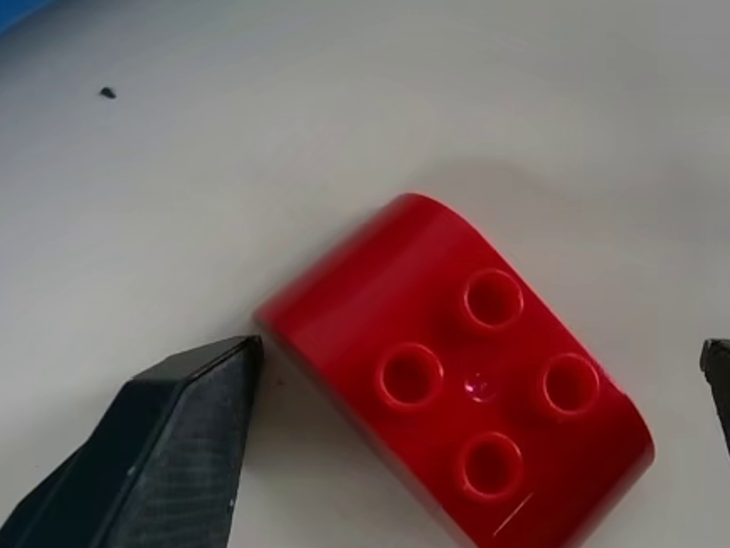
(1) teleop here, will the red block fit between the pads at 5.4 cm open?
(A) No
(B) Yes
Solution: B
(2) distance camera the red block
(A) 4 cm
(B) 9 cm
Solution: B
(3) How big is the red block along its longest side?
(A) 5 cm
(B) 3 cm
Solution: A
